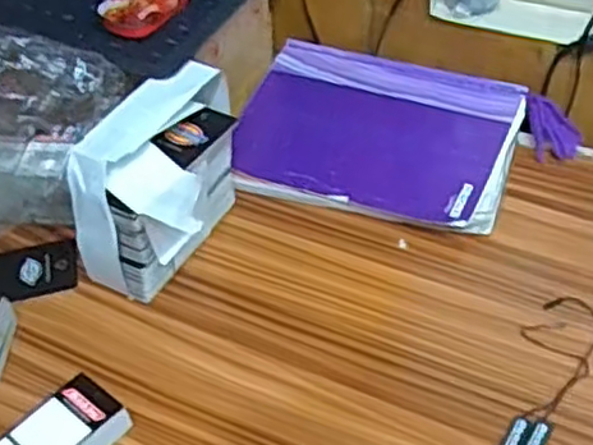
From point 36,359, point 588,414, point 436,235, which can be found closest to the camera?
point 588,414

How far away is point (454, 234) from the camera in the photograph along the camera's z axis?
0.583 metres

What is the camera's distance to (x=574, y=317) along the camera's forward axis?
526 mm

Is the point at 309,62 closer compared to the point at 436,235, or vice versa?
the point at 436,235

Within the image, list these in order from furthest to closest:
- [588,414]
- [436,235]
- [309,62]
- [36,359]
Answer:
1. [309,62]
2. [436,235]
3. [36,359]
4. [588,414]

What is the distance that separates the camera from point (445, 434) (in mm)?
475

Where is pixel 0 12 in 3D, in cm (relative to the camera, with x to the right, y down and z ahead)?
(-21.5, -15.3, 60.5)

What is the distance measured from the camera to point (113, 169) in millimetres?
504

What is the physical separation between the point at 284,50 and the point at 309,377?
30.2 cm

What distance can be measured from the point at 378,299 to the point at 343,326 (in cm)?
3.1

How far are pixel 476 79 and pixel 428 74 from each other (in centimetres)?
3.7

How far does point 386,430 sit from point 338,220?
6.60 inches

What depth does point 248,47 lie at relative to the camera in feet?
2.170

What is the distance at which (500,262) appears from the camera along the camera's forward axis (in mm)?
563

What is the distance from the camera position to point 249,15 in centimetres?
64.3

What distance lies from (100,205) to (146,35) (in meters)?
0.136

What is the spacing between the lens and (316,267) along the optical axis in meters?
0.575

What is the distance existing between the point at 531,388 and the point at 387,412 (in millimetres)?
84

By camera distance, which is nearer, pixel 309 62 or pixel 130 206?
pixel 130 206

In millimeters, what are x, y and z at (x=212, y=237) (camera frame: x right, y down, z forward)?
(-59, 10, 595)

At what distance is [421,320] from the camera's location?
1.757ft

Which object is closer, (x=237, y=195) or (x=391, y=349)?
(x=391, y=349)

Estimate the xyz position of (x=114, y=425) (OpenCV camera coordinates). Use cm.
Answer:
(-10.1, 11.3, 46.5)
